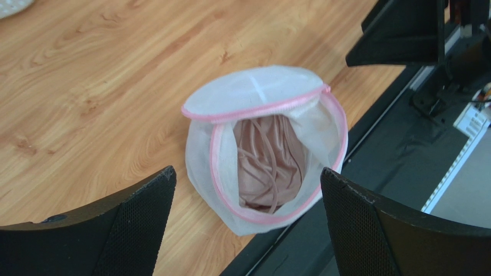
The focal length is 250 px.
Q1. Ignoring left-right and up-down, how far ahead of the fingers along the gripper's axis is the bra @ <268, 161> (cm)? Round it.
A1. 10

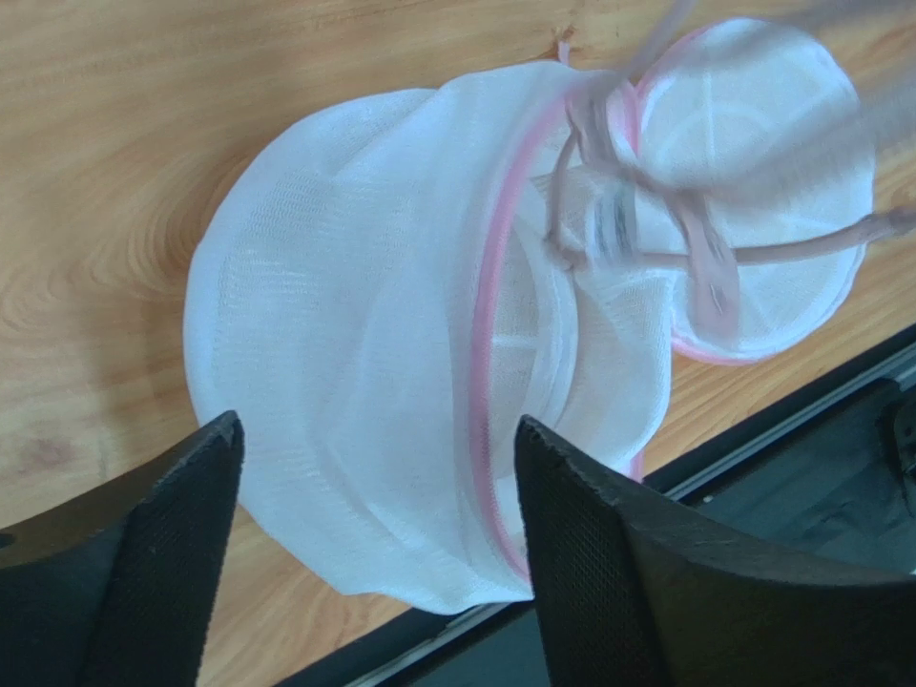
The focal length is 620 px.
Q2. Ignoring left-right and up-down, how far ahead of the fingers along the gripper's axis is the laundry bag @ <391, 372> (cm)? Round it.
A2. 5

